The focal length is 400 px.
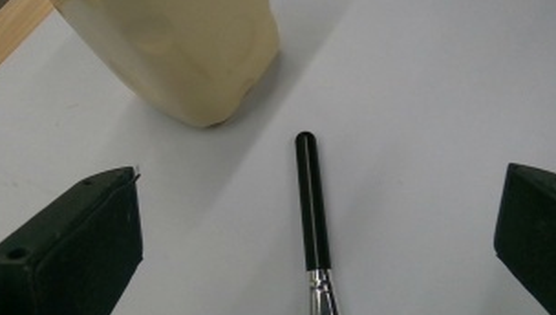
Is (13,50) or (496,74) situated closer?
(496,74)

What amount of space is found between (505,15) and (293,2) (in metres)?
0.130

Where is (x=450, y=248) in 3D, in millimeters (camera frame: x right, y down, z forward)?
(80, 42, 183)

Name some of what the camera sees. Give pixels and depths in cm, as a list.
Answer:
- thin brush (310, 206): 19.6 cm
- cream cup (163, 22): 16.1 cm

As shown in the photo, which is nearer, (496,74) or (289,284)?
(289,284)

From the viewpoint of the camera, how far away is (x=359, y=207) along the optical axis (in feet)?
0.656

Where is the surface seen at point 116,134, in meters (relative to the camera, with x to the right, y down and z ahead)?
(-0.104, -0.015, 0.254)

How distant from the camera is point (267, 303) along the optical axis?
190 mm

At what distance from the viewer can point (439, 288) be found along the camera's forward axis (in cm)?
17.6

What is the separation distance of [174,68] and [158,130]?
7.5 cm

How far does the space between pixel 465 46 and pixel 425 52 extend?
0.022 metres

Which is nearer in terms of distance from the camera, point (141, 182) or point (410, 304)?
point (410, 304)

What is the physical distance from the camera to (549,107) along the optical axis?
201 mm

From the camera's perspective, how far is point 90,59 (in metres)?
0.290

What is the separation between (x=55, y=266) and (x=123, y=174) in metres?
0.027

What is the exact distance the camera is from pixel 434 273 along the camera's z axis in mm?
179

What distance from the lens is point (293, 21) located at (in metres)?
0.263

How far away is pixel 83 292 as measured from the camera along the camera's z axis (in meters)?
0.069
